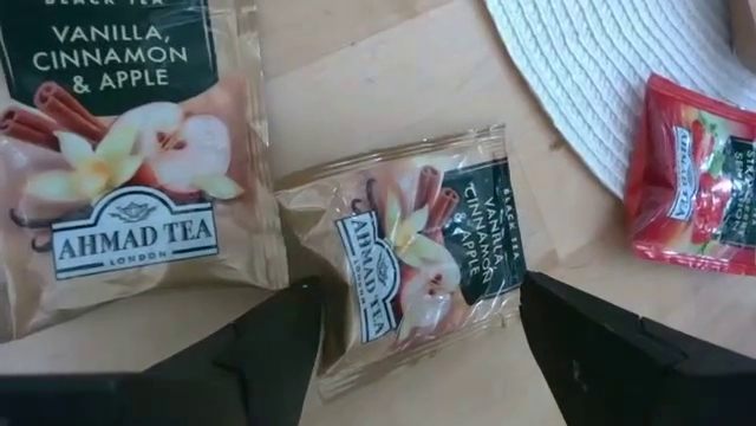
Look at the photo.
(1) Which direction along the image's vertical axis must the gripper shift to point at the vanilla sachet @ (428, 256)?
A) down
B) up
Solution: B
(2) what's the side-to-side gap from the fingers to the vanilla sachet @ (428, 256)
(Unit: centimeters)
Solution: 0.2 centimeters right.
